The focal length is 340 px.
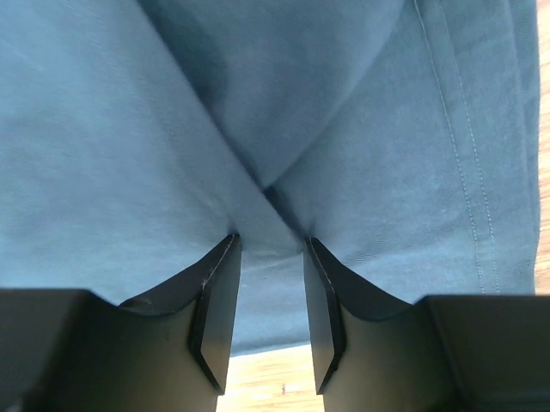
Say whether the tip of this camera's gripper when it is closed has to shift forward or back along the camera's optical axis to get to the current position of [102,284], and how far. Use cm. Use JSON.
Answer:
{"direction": "forward", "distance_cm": 2.1}

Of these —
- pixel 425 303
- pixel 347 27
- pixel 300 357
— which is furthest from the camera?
pixel 300 357

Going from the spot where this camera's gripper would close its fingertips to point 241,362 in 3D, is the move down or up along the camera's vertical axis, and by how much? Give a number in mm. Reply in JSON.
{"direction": "down", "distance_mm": 85}

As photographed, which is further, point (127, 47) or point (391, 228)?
point (391, 228)

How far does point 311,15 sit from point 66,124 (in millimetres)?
98

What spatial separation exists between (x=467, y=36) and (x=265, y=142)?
0.072 metres

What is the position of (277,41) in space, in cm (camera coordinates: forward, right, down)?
(10.3, 0.0, -5.0)

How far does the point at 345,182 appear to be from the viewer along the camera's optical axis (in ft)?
0.433

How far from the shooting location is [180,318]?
0.059m

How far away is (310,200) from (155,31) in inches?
3.18

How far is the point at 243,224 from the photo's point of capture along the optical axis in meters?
0.145

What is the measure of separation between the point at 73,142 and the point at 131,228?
4.3cm

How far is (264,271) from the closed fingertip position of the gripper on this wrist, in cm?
2.3

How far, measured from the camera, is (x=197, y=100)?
11.5 centimetres

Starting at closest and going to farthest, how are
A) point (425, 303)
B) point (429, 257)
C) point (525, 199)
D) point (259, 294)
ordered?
point (425, 303), point (525, 199), point (429, 257), point (259, 294)

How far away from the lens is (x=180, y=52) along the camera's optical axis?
10.7 centimetres

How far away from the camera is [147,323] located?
1.75 inches

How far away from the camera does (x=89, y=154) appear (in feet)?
0.435

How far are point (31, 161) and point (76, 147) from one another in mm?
23

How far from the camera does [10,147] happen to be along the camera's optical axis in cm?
13.4

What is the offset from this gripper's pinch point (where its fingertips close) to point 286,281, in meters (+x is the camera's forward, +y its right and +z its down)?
(0.022, 0.008, 0.021)

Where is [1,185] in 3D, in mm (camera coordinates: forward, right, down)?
(142, -117, -8)

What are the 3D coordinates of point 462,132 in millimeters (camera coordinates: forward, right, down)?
(120, 67, -26)

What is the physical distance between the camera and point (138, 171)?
134 mm

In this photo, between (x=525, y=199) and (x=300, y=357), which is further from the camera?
(x=300, y=357)

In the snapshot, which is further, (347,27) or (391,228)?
(391,228)

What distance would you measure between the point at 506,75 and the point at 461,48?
0.018 metres
